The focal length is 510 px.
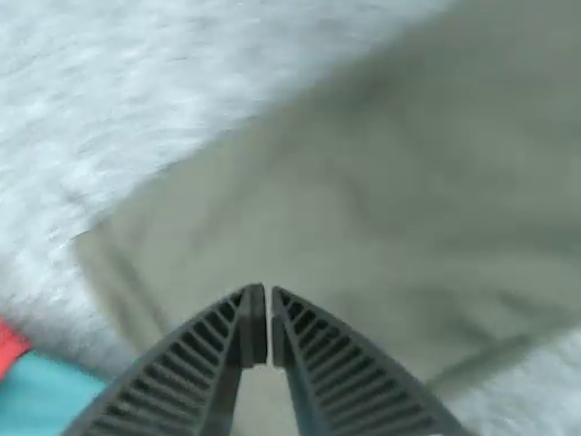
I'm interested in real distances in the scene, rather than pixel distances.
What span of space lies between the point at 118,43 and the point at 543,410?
257 mm

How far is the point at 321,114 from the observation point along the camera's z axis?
0.234m

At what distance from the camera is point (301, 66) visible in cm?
23.3

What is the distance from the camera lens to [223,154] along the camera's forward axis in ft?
0.788

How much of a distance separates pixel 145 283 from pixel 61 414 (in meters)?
0.069

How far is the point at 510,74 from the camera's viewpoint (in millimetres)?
224

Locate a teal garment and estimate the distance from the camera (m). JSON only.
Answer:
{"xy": [1, 395], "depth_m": 0.237}

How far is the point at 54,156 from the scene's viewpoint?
0.818 feet

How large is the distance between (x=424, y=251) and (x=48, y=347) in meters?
0.187

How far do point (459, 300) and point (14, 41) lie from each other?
0.793ft

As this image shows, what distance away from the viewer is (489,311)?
0.761 ft

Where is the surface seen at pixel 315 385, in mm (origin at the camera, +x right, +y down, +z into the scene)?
(5, 32, 98)

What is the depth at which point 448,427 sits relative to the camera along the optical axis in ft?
0.272

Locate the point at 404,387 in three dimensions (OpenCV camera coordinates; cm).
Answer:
(2.0, 3.0, 9.2)

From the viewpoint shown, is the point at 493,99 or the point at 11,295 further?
the point at 11,295

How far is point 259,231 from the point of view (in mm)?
241
